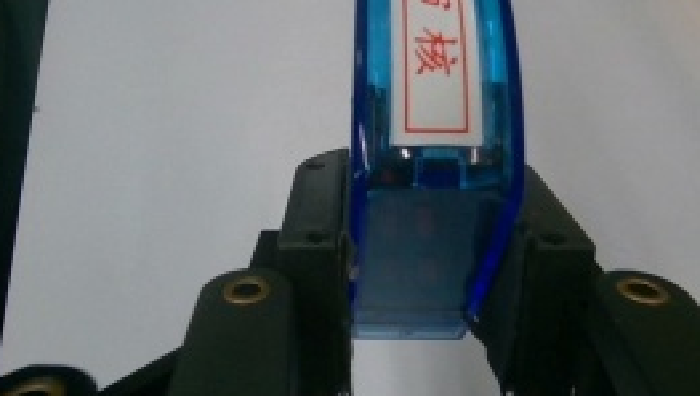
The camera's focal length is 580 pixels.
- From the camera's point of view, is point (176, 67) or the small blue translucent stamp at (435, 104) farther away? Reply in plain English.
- point (176, 67)
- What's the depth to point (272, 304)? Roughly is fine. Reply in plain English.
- I'd say 7 cm.
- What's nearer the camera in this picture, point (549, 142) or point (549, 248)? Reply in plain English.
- Closer: point (549, 248)
